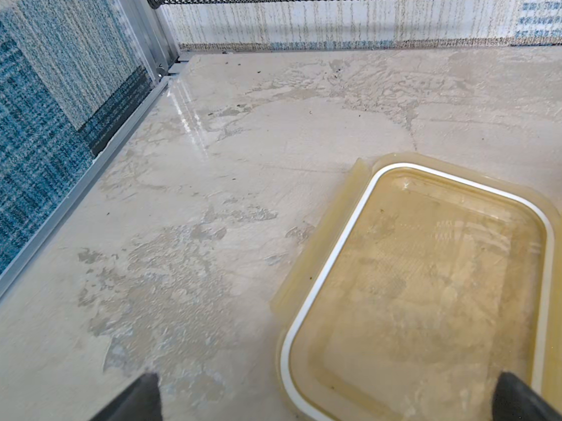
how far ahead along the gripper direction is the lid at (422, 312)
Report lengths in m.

0.074 m.

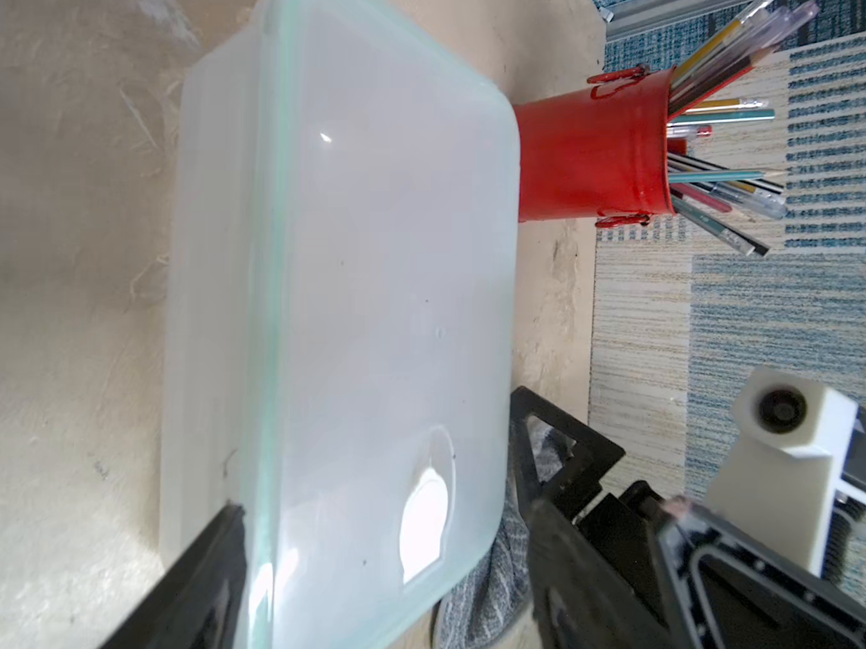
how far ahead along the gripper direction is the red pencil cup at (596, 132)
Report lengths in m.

0.245 m.

